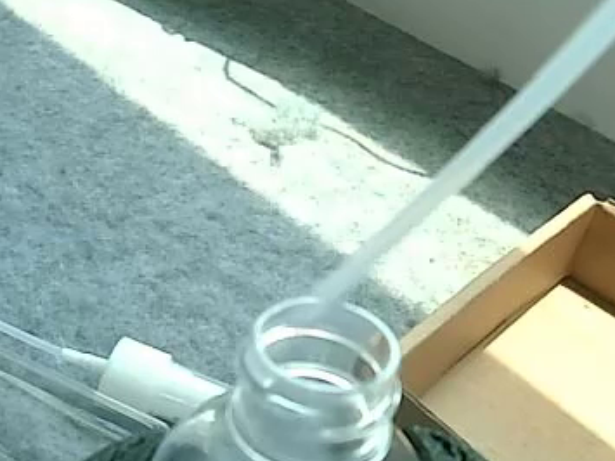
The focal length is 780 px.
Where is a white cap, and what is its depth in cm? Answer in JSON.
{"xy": [142, 376], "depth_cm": 24.3}
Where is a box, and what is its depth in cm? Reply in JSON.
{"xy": [581, 363], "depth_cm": 30.9}
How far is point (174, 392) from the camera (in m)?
0.245
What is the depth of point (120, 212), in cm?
32.6
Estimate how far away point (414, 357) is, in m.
0.250
